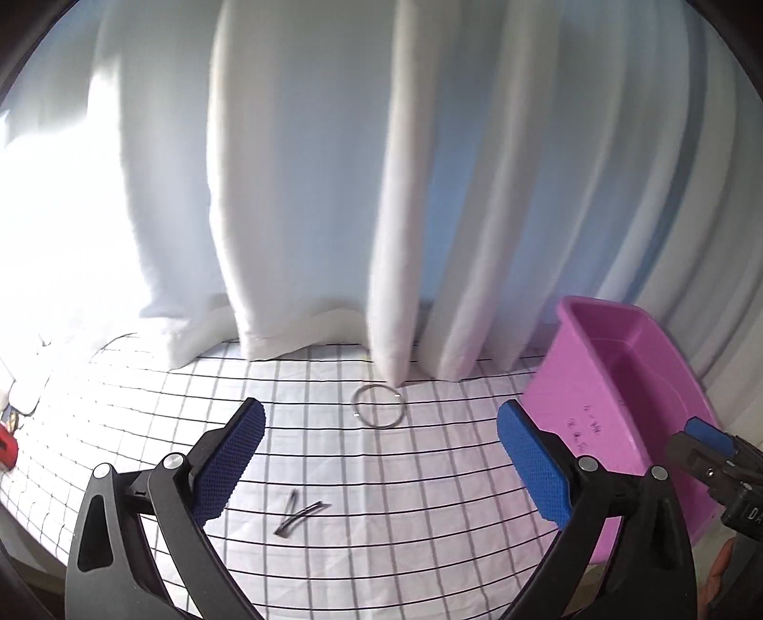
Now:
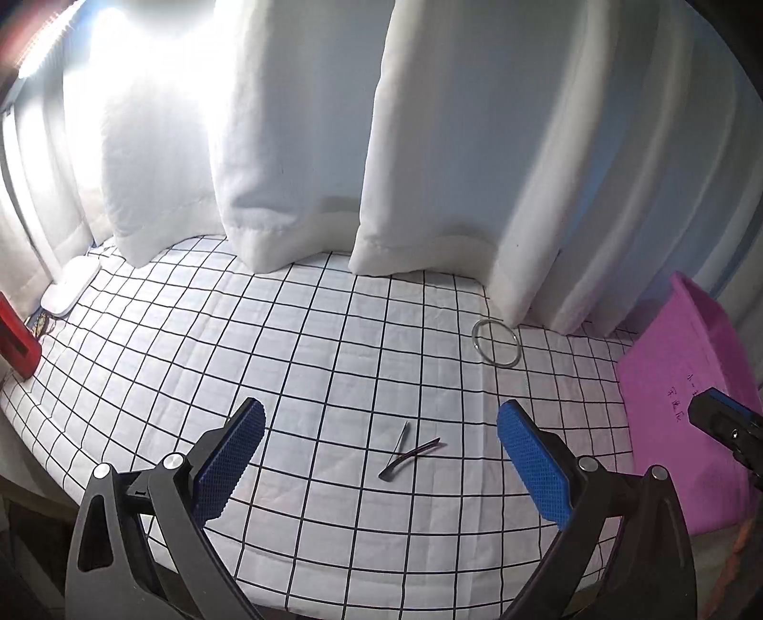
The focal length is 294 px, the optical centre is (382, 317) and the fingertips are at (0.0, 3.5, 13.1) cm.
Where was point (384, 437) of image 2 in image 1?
[278, 502]
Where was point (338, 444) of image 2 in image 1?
[243, 511]
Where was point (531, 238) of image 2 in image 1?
[382, 308]
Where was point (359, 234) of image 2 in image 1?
[240, 330]
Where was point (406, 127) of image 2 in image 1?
[241, 239]
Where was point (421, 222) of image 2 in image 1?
[287, 310]
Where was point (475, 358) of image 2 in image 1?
[355, 425]
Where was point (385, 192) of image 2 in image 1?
[244, 296]
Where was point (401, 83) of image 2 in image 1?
[224, 203]
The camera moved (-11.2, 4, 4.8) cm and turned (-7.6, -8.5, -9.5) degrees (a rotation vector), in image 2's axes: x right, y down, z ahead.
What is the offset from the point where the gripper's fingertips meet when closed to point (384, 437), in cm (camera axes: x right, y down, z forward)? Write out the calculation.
In image 1: (278, 502)
Lens distortion: too large to triangulate
Depth ≈ 27.2 cm
Right of the camera ≈ 0.1 cm
Down from the camera ≈ 11.8 cm
Offset = (right, down, depth) − fingertips = (0.1, 11.8, 27.2) − (0.0, 3.5, 13.1) = (0.1, 8.3, 14.1) cm
Between the fingers? no
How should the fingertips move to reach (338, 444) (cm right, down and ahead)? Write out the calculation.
In image 1: (243, 511)
Lens distortion: too large to triangulate
Depth ≈ 26.2 cm
Right of the camera ≈ -4.3 cm
Down from the camera ≈ 12.3 cm
Offset = (right, down, depth) − fingertips = (-4.3, 12.3, 26.2) − (0.0, 3.5, 13.1) = (-4.3, 8.8, 13.1) cm
Between the fingers? no
